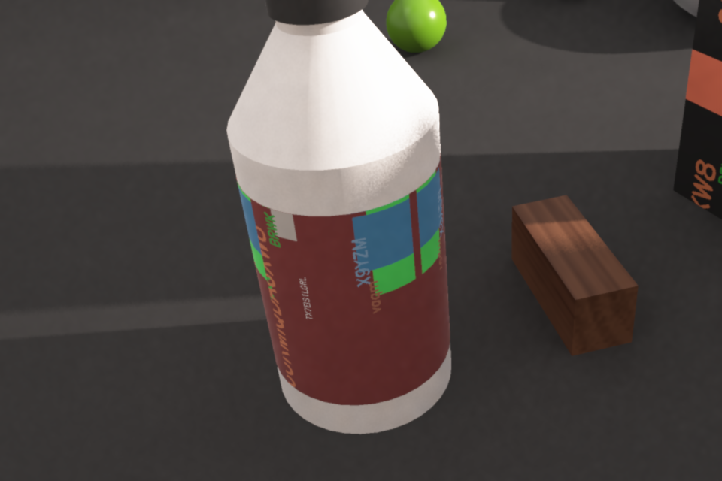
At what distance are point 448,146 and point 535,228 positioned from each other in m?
0.13

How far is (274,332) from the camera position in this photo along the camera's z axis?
1.007 feet

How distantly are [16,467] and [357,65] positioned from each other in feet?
0.64

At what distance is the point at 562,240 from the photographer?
348 millimetres

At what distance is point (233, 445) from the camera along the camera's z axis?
1.033 feet

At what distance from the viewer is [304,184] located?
0.825ft

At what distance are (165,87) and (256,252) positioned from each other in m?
0.32

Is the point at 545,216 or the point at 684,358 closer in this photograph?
the point at 684,358

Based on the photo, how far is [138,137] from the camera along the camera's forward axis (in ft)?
1.70

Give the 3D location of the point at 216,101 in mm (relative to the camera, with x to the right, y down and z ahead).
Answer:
(-92, -89, 549)

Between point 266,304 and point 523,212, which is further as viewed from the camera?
point 523,212

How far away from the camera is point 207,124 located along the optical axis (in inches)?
20.63

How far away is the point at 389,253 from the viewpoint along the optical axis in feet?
0.88

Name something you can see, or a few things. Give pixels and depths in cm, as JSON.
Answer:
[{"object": "block", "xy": [573, 275], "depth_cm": 32.9}]

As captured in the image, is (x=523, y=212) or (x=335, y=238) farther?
(x=523, y=212)

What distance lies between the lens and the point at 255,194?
0.27m

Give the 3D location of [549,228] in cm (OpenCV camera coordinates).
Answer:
(7.8, -0.5, 35.5)

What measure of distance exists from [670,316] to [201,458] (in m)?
0.19
